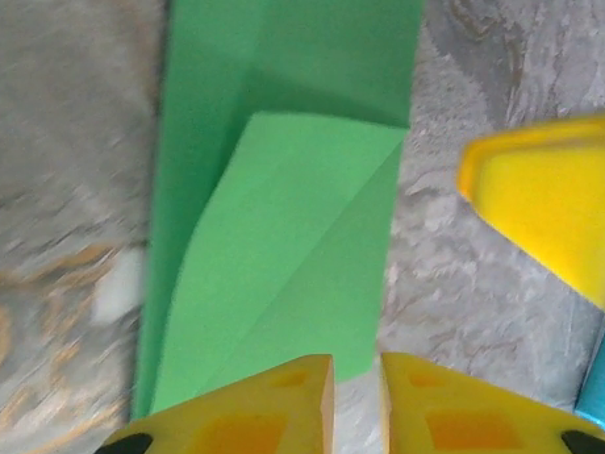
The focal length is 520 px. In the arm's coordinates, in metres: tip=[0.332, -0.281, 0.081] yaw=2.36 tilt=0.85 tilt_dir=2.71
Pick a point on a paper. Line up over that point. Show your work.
Paper: at (303, 44)
Where the gripper would land: (179, 291)
Offset right in the picture ≈ 0.044 m
Offset up in the picture ≈ 0.065 m
Picture right, in the arm's axes = (cos(yaw), sin(yaw)) = (cos(2.36), sin(2.36)) = (-0.710, 0.704)
Picture up, in the arm's axes = (-sin(yaw), cos(yaw)) = (-0.704, -0.710)
Move = offset right * picture right + offset up * picture up = 0.044 * (-0.710, 0.704) + 0.065 * (-0.704, -0.710) = (-0.077, -0.015) m
Goal = tip + move = (0.332, -0.281) + (-0.077, -0.015) = (0.255, -0.296) m
Length of the move = sqrt((-0.077)^2 + (-0.015)^2) = 0.078 m
Lined up before moving (within 0.02 m)? 0.078 >= 0.02, so no
